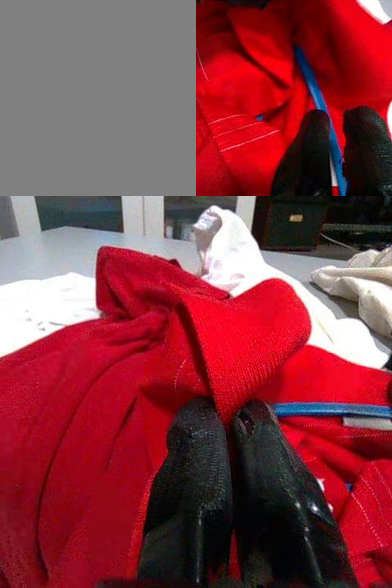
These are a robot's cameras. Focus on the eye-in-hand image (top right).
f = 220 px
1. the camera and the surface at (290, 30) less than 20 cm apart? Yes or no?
yes
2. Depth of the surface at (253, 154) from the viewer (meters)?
Estimated at 0.111 m.
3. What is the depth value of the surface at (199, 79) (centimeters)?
It's roughly 12.4 cm from the lens.
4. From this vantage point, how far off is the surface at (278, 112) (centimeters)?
About 13.5 cm.
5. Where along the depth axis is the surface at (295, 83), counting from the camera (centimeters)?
Somewhere near 14.0 cm.
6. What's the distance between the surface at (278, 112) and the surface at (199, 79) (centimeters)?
roughly 4.6 cm
